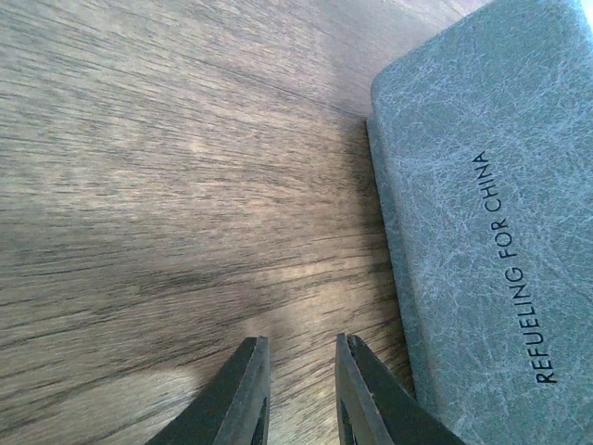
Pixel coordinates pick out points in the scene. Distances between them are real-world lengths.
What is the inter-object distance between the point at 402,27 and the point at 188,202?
195mm

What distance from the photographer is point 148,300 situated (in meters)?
0.085

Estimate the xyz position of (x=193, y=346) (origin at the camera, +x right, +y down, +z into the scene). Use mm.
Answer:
(-26, 30, 89)

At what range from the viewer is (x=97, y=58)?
92 mm

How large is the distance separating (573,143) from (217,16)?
0.377 ft

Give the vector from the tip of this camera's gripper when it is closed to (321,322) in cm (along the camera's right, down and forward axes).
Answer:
(0.6, -0.3, 2.4)

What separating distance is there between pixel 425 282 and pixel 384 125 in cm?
5.9

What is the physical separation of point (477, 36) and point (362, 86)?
66mm

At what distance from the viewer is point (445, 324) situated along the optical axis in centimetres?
11.3

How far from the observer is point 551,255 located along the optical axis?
0.094 m

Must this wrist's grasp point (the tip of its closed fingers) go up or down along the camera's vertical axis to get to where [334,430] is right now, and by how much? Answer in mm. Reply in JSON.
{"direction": "down", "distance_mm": 29}

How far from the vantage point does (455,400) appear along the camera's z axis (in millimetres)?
110

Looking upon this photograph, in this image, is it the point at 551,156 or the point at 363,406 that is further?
the point at 551,156

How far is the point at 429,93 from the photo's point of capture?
124mm

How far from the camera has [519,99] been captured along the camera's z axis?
10.3 centimetres

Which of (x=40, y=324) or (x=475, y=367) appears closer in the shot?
(x=40, y=324)

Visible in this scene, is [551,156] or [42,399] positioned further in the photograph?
[551,156]

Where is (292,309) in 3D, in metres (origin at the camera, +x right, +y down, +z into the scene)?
(-0.002, 0.026, 0.113)

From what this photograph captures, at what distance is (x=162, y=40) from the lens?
10.6 centimetres

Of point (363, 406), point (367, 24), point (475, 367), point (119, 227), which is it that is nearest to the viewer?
point (363, 406)

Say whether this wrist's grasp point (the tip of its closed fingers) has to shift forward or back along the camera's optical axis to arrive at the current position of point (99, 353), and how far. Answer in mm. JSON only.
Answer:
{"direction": "back", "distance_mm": 19}

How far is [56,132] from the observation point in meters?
0.081

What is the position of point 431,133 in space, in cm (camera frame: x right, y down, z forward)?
(4.4, -3.1, 12.2)

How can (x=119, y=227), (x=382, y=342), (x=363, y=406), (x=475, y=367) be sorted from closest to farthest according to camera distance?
1. (x=363, y=406)
2. (x=119, y=227)
3. (x=475, y=367)
4. (x=382, y=342)

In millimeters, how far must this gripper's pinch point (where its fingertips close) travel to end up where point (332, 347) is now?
27

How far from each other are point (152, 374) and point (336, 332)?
0.061 meters

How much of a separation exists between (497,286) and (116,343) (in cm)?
10.0
